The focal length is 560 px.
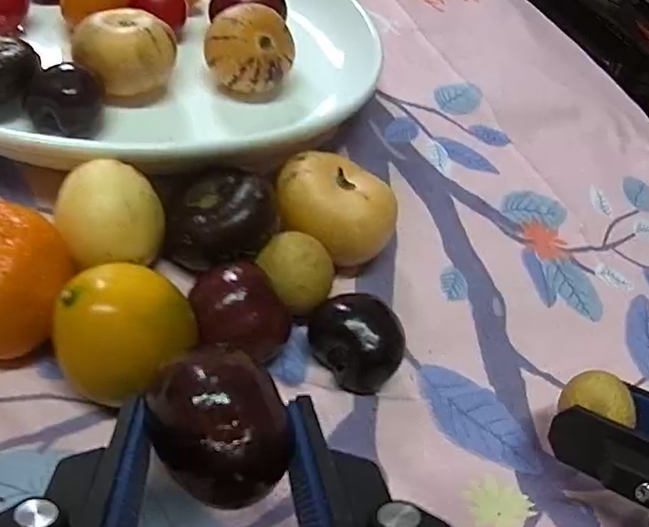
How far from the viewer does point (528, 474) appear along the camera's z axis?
0.176 m

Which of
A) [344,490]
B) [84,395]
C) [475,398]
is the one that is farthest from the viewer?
[475,398]

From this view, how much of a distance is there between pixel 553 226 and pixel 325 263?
0.145m

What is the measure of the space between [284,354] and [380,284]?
0.169 ft

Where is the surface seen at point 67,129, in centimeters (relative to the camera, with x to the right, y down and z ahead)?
(-9.8, -5.3, 19.7)

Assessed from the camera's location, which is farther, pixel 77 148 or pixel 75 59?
pixel 75 59

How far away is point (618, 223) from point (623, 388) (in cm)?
15.5

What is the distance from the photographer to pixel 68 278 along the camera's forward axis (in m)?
0.145

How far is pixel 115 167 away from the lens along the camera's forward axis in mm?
163

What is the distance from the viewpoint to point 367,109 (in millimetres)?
289

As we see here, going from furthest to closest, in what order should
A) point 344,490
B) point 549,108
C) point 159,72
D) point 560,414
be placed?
point 549,108, point 159,72, point 560,414, point 344,490

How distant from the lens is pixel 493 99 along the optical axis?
1.092ft

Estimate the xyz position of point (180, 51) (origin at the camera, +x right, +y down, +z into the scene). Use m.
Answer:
(-0.071, -0.110, 0.267)

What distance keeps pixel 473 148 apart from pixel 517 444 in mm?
168

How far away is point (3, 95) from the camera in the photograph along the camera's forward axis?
18.7cm

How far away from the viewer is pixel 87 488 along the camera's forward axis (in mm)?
83

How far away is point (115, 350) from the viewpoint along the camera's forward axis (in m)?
0.128

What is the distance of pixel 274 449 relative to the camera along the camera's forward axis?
0.342 feet

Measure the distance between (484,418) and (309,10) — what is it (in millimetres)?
247

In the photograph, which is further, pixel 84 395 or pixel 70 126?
pixel 70 126

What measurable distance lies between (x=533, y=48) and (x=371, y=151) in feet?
0.763

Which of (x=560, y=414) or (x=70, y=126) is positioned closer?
(x=560, y=414)

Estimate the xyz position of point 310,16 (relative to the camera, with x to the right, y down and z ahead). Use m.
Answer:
(-0.004, -0.145, 0.310)
